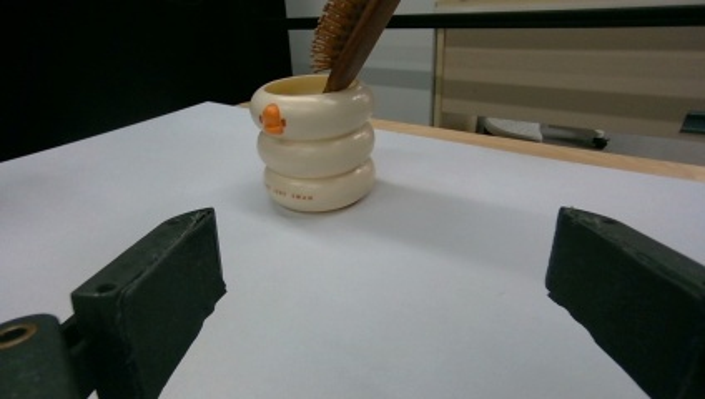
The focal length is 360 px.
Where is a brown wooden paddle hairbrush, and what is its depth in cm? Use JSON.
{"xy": [353, 20], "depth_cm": 24.3}
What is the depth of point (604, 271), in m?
0.08
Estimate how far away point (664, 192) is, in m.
0.30
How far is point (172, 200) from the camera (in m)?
0.35
